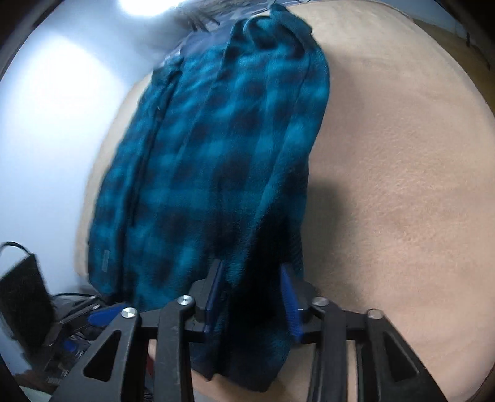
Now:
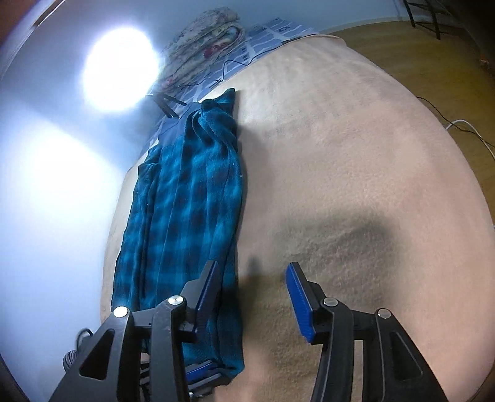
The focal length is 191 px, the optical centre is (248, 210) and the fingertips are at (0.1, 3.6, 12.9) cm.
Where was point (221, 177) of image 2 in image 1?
[296, 76]
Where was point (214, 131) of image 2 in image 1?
[290, 29]
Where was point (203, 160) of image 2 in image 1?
[257, 61]
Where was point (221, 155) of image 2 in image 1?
[292, 57]
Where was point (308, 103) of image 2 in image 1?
[395, 52]
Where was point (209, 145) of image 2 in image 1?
[267, 49]
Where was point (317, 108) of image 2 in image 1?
[407, 60]
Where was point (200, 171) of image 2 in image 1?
[252, 70]
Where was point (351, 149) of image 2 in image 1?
[444, 109]
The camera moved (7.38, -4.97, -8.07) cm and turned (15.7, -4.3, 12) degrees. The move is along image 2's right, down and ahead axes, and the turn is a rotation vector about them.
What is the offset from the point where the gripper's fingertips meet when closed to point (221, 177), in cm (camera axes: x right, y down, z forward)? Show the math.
Match in image 1: (296, 76)
Lens distortion: significant, but it mostly cancels in the depth
Without the rotation = (296, 76) rotated by (-15.7, 4.3, -12) degrees = (283, 134)
Shift in x = 283 − 221 = 62 px
Pixels from centre = 283 − 248 = 35 px
Depth = (focal length × move right − pixels from centre × move ahead) ÷ shift = (191 × 7.38 − 35 × (-8.07)) ÷ 62 = (1409.58 − (-282.45)) ÷ 62 = 1692.03 ÷ 62 = 27.3 cm
Right of the camera ≈ -4.0 cm
Down from the camera ≈ -4.9 cm
From the fingertips = (right, down, depth) − fingertips = (-4.0, -4.9, 27.3) − (0.1, 3.6, 12.9) = (-4.1, -8.5, 14.4) cm
Between the fingers? no
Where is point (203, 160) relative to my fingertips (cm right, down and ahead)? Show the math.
Match in image 1: (257, 61)
Lens distortion: significant, but it mostly cancels in the depth
Without the rotation = (257, 61) rotated by (-15.7, 4.3, -12) degrees = (247, 131)
Shift in x = 247 − 203 = 44 px
Pixels from centre = 247 − 248 = -1 px
Depth = (focal length × move right − pixels from centre × move ahead) ÷ shift = (191 × 7.38 − (-1) × (-8.07)) ÷ 44 = (1409.58 − 8.07) ÷ 44 = 1401.51 ÷ 44 = 31.9 cm
Right of the camera ≈ -8.0 cm
Down from the camera ≈ -8.7 cm
From the fingertips = (right, down, depth) − fingertips = (-8.0, -8.7, 31.9) − (0.1, 3.6, 12.9) = (-8.1, -12.3, 19.0) cm
Between the fingers? no
